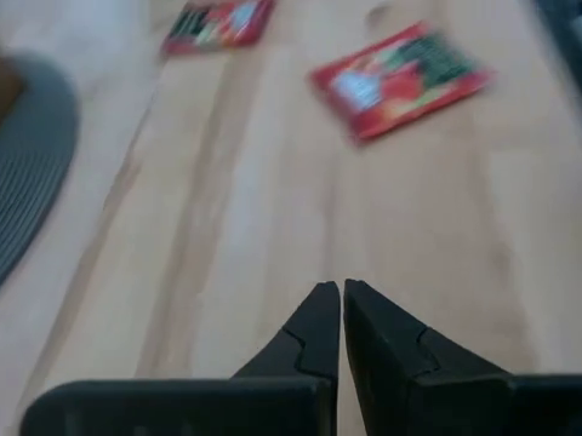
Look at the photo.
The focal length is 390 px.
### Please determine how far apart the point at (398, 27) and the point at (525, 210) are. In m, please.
0.147 meters.

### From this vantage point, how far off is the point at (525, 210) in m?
0.148 meters.

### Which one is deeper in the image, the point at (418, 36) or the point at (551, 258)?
The point at (418, 36).

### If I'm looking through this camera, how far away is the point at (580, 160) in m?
0.155 meters.

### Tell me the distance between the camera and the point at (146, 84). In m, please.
0.265 meters.

